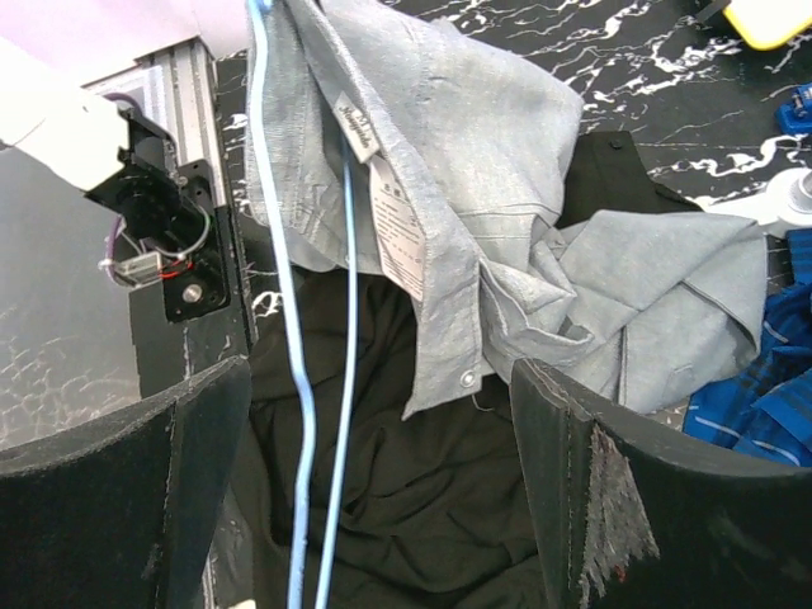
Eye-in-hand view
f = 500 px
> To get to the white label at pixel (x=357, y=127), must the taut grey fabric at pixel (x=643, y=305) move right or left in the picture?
Left.
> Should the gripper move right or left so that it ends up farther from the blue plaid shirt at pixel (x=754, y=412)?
Left.
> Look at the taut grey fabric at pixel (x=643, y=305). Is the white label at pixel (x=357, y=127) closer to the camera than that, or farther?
Closer.
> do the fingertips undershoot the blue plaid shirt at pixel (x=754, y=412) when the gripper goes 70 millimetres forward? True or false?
True.
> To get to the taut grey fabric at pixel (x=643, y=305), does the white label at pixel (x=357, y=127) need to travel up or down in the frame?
Down.
